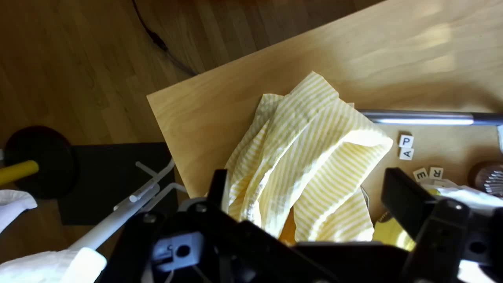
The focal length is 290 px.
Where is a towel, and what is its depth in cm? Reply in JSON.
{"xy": [309, 150], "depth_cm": 36.2}
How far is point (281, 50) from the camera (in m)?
0.428
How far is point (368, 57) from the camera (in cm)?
41.6
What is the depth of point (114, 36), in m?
1.208
